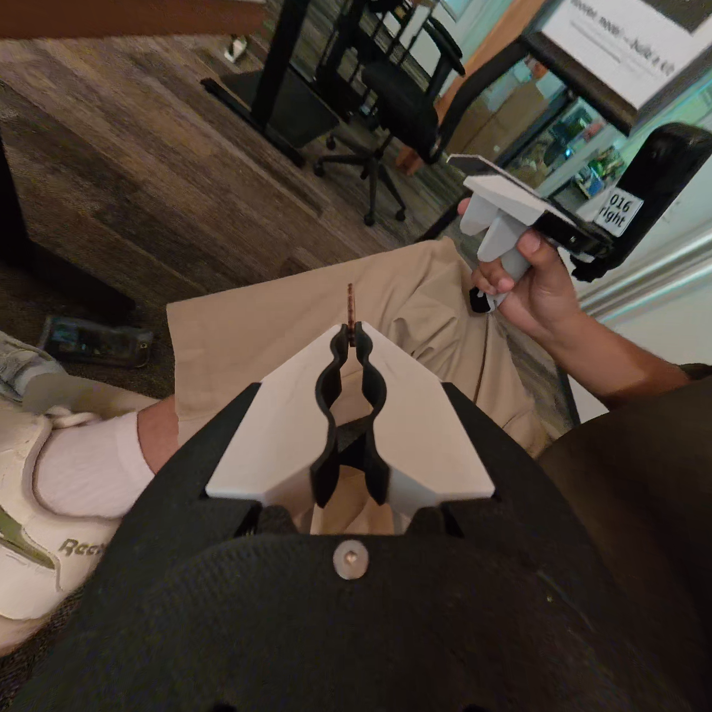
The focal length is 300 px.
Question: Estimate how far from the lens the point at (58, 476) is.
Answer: Approx. 18.7 centimeters.

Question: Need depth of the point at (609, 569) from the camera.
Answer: Approx. 20.2 centimeters.

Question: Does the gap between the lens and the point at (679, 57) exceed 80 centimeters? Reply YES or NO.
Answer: NO.

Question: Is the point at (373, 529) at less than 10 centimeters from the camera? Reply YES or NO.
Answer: NO.

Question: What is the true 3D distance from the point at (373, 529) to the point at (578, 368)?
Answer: Approx. 28.4 centimeters.

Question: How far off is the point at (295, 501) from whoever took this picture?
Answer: Approx. 6.8 centimeters.

